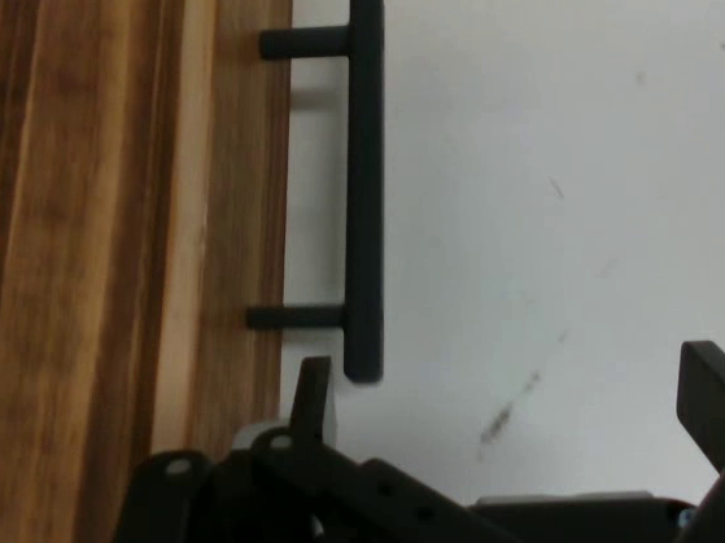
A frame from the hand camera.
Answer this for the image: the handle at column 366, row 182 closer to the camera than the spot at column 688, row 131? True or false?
True
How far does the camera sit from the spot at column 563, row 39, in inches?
The camera is separated from the spot at column 563, row 39 by 15.2 in.
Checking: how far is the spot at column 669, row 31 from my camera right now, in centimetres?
The spot at column 669, row 31 lies at roughly 38.0 cm from the camera.
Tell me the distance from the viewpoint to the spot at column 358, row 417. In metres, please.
The spot at column 358, row 417 appears at a camera distance of 0.346 m.
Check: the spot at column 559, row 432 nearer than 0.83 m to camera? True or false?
True
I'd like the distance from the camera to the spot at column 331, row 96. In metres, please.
The spot at column 331, row 96 lies at roughly 0.392 m from the camera.
